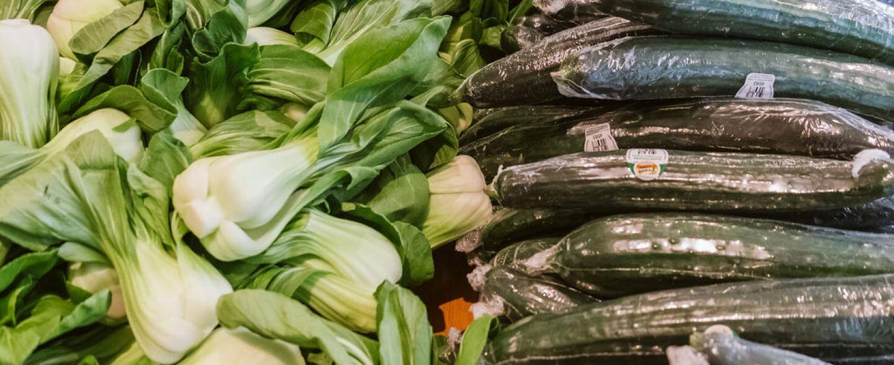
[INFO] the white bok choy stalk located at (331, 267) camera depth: 50.0 cm
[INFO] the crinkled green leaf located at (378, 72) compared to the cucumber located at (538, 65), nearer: The crinkled green leaf
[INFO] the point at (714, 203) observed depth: 46.6 cm
